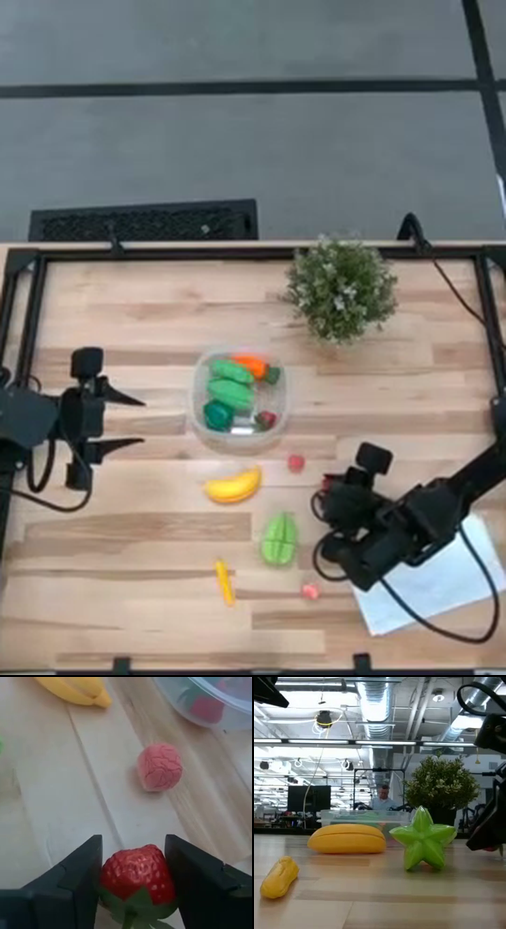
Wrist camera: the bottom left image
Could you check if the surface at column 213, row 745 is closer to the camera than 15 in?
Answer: Yes
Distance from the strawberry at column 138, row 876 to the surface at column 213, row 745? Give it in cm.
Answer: About 15.1 cm apart.
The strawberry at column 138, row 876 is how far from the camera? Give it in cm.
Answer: It's 8.5 cm away.
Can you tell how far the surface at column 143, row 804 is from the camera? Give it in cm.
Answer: Maybe 14.4 cm.
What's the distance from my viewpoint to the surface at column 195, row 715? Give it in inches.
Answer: The surface at column 195, row 715 sits about 7.2 in away.
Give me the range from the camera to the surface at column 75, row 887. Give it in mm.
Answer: That's 59 mm.
